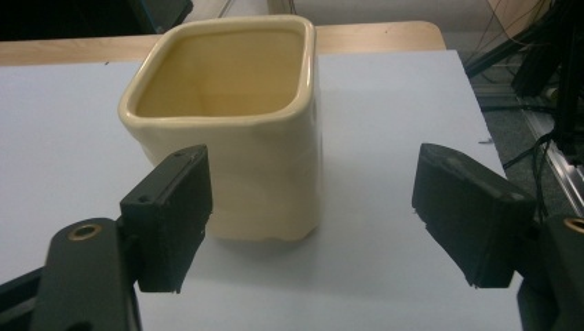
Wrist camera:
width (the cream square cup seen at 236,124) = 7.6 cm.
the cream square cup seen at 236,124 real-world length = 12.6 cm.
the cream square cup seen at 236,124 distance to camera = 11.2 cm.
